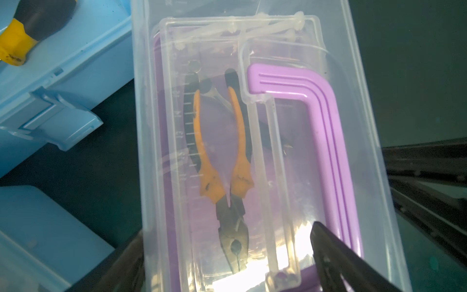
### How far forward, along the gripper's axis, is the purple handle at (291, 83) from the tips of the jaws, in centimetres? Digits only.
5.9

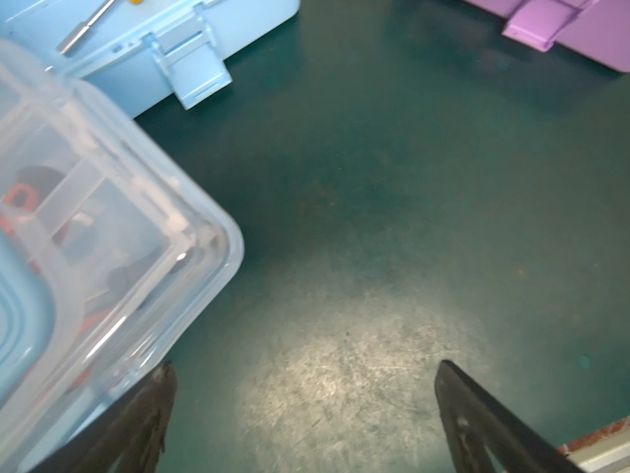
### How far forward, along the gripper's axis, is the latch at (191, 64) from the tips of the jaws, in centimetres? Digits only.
18.2

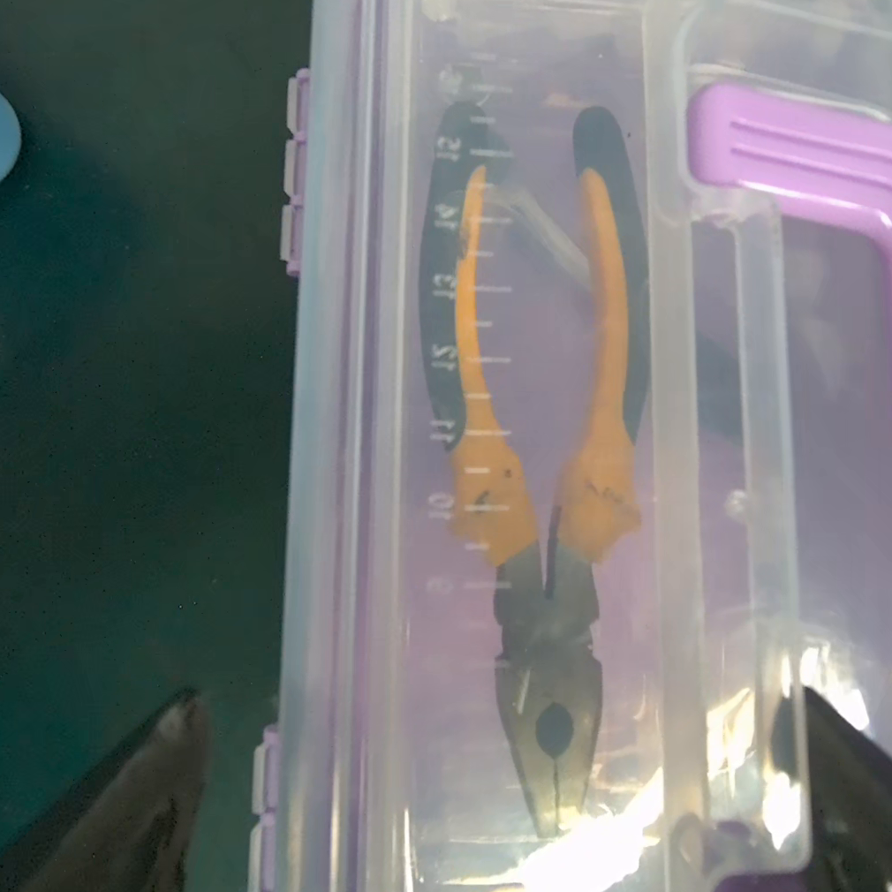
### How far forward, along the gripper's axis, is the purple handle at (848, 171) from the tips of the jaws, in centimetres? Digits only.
5.5

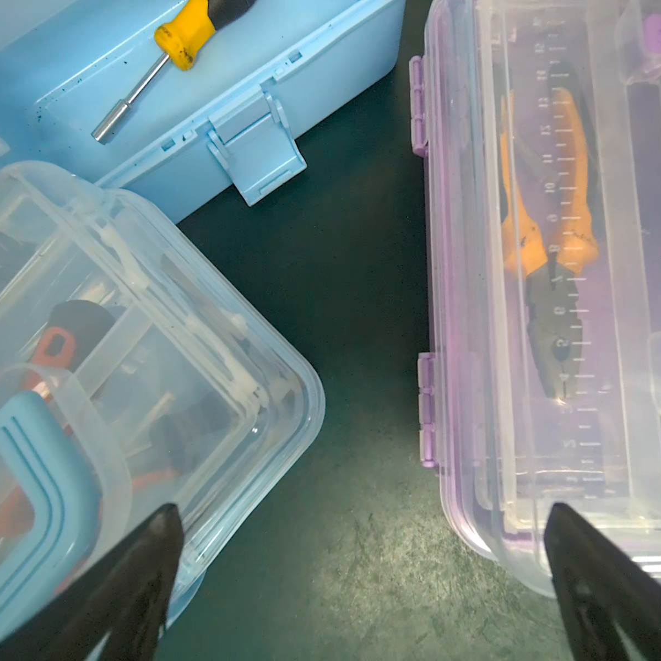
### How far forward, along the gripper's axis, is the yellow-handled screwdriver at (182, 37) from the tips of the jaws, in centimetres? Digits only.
25.3

